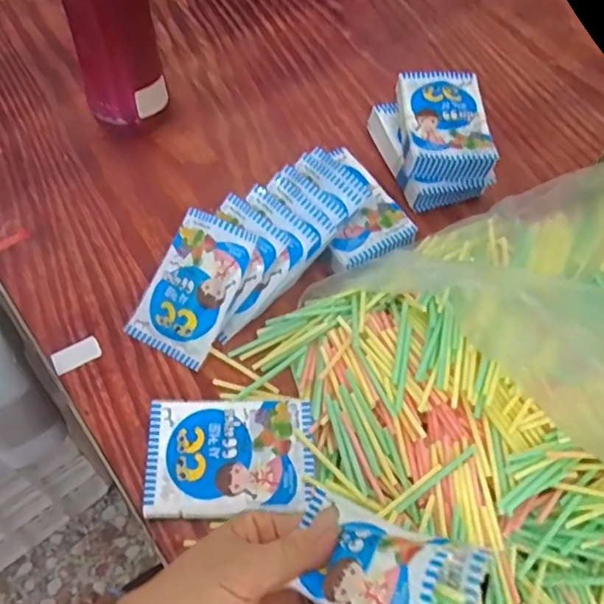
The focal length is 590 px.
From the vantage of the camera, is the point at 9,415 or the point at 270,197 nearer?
the point at 270,197

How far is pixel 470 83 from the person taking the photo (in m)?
0.518

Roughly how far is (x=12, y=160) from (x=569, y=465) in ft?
1.611

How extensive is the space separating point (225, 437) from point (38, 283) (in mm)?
190

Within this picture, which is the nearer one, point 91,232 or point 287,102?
point 91,232

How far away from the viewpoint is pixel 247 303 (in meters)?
0.422

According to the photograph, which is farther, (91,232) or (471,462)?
(91,232)

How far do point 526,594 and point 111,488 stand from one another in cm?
77.9

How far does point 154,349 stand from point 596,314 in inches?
11.69

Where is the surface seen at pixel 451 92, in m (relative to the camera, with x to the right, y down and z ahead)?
(0.130, -0.182, 0.509)

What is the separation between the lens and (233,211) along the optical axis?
16.97 inches

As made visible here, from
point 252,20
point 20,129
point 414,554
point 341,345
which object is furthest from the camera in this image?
point 252,20

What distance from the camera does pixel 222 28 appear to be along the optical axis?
23.99 inches

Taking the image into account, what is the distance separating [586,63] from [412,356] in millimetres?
439

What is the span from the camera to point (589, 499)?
34.7 centimetres

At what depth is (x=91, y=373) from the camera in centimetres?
40.8

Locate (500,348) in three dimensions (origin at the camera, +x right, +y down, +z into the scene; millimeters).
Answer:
(128, 30, 378)

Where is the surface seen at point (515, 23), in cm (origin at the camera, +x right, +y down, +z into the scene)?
(23.5, -30.6, 64.5)

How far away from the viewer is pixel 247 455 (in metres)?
0.371

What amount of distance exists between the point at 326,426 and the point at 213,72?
37.9 cm

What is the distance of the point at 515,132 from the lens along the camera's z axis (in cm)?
56.3

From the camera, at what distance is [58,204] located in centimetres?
48.2

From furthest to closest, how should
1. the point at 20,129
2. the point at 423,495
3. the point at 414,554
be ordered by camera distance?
the point at 20,129, the point at 423,495, the point at 414,554
